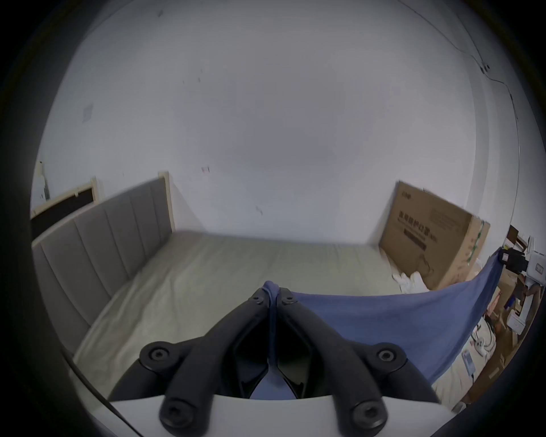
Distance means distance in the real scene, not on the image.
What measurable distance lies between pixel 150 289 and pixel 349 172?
1173 millimetres

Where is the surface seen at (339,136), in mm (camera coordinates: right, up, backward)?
(376, 467, -787)

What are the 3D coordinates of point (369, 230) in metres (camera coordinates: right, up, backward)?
(0.685, -0.081, -1.023)

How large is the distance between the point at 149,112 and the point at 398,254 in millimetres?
1862

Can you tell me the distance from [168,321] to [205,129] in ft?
3.032

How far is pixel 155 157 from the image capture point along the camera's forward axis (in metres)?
0.803

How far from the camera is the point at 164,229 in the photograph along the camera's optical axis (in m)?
0.834

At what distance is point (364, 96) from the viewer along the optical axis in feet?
2.212

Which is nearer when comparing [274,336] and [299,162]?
[274,336]

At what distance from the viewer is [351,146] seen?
80.7cm

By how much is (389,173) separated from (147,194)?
1434 millimetres

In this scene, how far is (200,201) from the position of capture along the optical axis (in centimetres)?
93.0

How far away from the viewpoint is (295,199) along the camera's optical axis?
3.059 ft

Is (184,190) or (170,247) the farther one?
(184,190)

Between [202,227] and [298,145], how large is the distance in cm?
77.6

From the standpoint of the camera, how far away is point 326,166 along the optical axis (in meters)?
0.857

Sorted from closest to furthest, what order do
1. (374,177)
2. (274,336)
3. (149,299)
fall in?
1. (274,336)
2. (149,299)
3. (374,177)

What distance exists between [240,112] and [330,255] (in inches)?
37.28

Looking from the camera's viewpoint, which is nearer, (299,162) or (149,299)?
(149,299)

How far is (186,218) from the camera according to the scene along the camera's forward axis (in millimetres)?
970

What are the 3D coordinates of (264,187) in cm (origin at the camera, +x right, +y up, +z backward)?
(-4.8, 18.1, -90.6)

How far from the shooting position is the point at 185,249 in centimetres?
79.5

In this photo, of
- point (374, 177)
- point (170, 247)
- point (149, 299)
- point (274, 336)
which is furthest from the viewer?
point (374, 177)
